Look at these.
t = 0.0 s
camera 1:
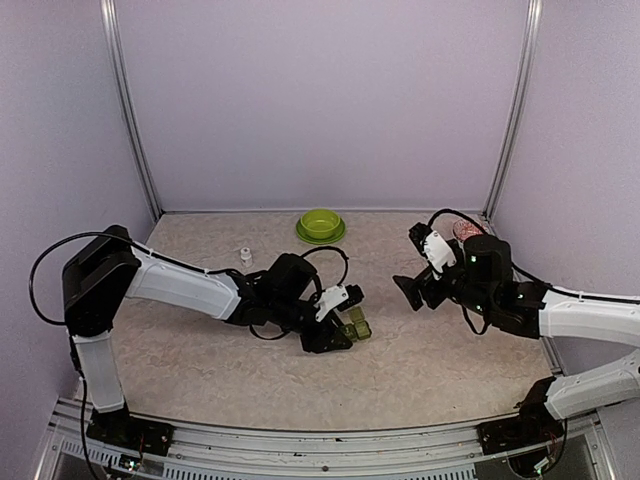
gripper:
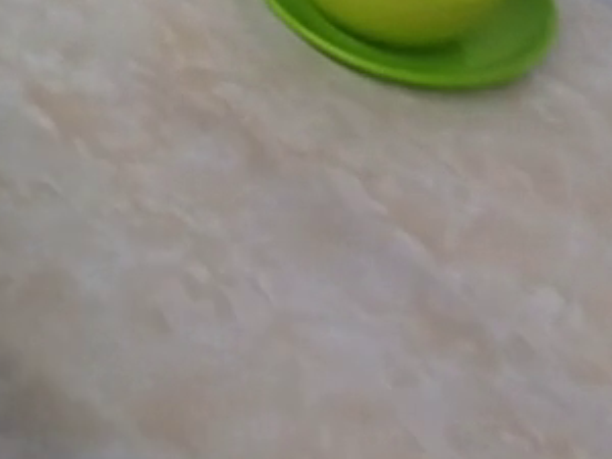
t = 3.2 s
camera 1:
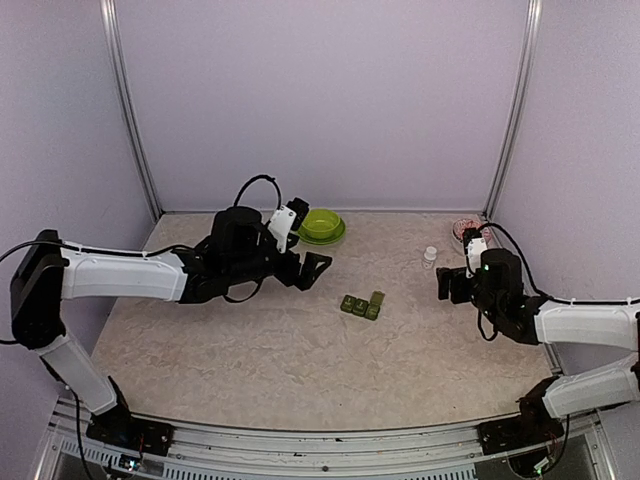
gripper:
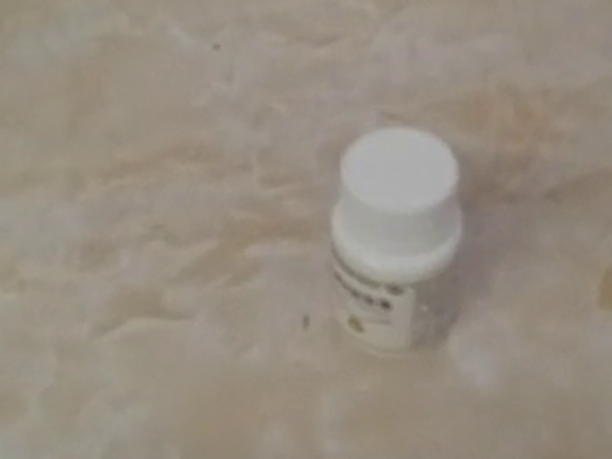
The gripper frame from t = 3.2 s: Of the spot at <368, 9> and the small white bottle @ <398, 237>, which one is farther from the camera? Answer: The spot at <368, 9>.
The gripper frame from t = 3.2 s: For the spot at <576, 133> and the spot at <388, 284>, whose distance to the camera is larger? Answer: The spot at <576, 133>.
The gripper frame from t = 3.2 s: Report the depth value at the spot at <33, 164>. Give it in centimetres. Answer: 33.2 cm.
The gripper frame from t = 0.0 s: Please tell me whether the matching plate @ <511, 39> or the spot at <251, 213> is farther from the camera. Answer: The matching plate @ <511, 39>.
